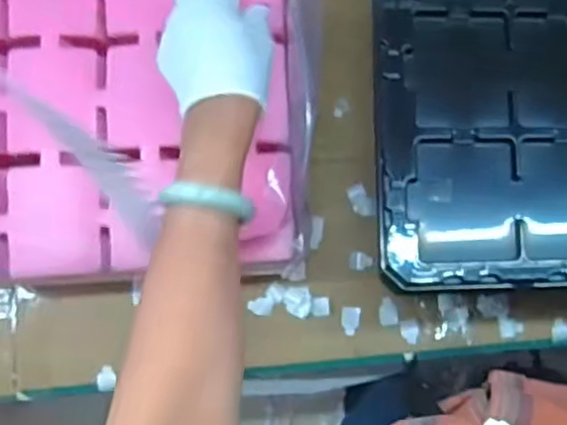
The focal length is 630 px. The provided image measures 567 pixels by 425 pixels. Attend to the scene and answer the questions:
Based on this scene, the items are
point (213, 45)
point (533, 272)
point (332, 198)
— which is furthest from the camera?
point (332, 198)

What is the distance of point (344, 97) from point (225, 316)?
0.33 meters

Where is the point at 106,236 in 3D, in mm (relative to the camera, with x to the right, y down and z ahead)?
(-142, 21, 589)

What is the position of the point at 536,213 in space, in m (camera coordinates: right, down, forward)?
(0.196, 0.000, 0.457)

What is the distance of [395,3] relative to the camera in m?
0.50

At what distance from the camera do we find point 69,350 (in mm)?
703

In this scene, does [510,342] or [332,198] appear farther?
[332,198]

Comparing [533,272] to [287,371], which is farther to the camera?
[287,371]

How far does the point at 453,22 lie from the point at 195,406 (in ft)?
1.12

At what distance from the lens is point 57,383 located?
694mm

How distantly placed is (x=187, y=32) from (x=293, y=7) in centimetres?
13.0

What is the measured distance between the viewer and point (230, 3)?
0.51 metres

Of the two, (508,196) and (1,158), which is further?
(1,158)

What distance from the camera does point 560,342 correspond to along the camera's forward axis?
60.7 centimetres

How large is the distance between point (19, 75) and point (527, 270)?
46.2 centimetres

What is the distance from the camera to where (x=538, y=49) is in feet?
1.56

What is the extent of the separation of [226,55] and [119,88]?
14.7 cm

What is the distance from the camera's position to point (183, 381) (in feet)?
1.34

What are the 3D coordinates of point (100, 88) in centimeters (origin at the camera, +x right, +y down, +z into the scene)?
(-14.9, -10.7, 60.5)

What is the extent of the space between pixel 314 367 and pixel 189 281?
260 mm

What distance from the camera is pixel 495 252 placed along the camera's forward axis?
1.492 ft

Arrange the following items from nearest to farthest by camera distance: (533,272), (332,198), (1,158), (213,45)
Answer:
1. (533,272)
2. (213,45)
3. (1,158)
4. (332,198)

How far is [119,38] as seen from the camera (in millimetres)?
616
